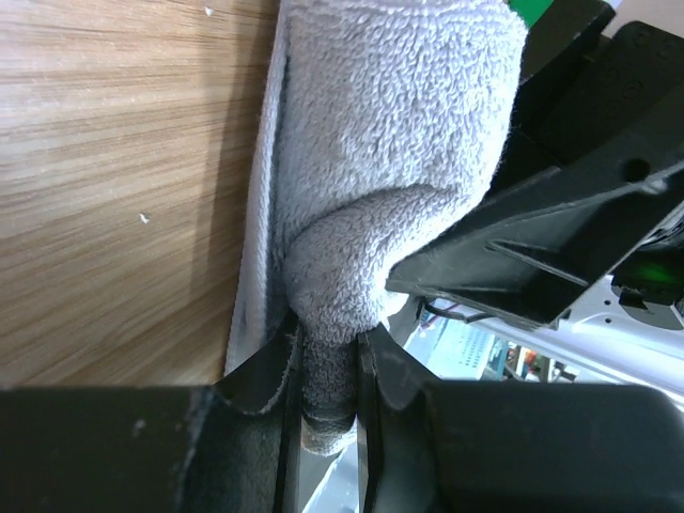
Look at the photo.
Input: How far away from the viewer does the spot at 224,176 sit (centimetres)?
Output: Its depth is about 10.1 cm.
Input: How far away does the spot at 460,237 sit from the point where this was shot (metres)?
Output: That's 0.124 m.
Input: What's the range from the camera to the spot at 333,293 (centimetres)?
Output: Estimated at 10.9 cm.
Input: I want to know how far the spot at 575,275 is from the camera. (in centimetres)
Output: The spot at 575,275 sits about 14.7 cm away.
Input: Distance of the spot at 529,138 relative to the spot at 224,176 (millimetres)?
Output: Looks like 128 mm.
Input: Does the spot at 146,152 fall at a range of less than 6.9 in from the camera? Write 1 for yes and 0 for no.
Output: 1
